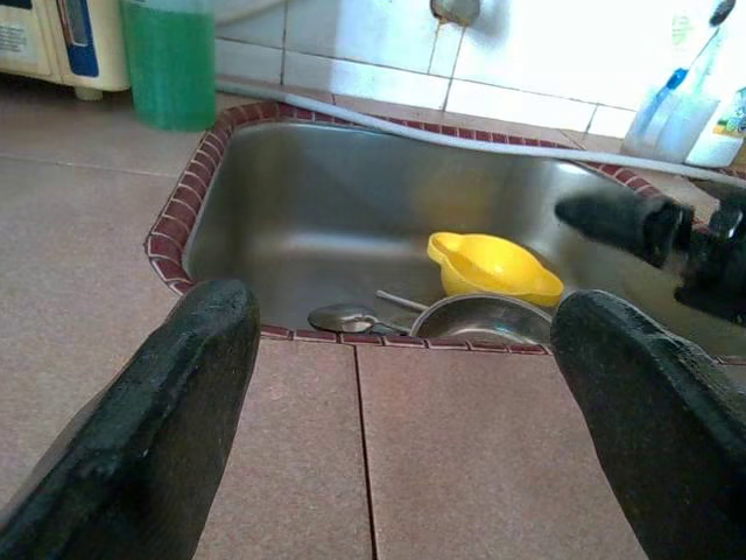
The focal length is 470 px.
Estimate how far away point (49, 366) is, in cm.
16.2
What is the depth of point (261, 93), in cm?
44.5
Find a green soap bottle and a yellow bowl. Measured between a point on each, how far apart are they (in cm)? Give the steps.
Green soap bottle: pixel (169, 34), depth ≈ 31.3 cm
Yellow bowl: pixel (478, 263), depth ≈ 49.8 cm
Gap across the image ≈ 28.7 cm
Depth gap = 49.8 − 31.3 = 18.5 cm
Distance = √(gap across the image² + depth gap²) = √(28.7² + 18.5²) = 34.1 cm
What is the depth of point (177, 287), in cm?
20.7
